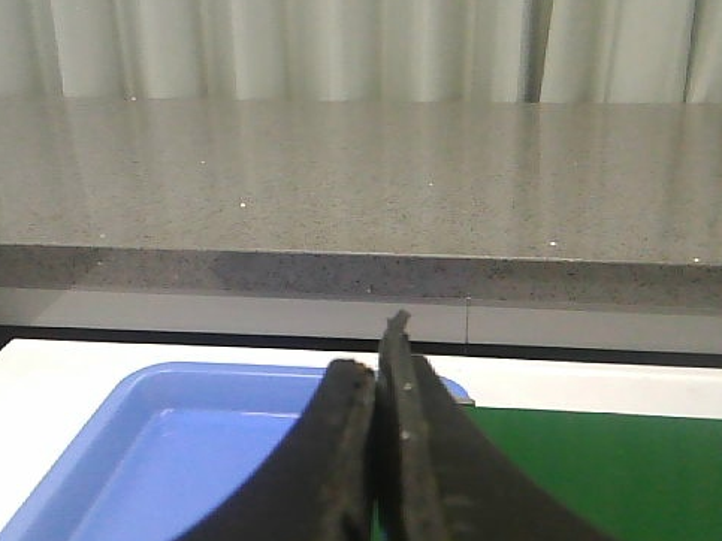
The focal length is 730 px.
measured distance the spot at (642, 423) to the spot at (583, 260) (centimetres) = 17
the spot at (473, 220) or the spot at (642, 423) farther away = spot at (473, 220)
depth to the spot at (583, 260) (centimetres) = 58
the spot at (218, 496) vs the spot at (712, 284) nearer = spot at (218, 496)
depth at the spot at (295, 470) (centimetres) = 8
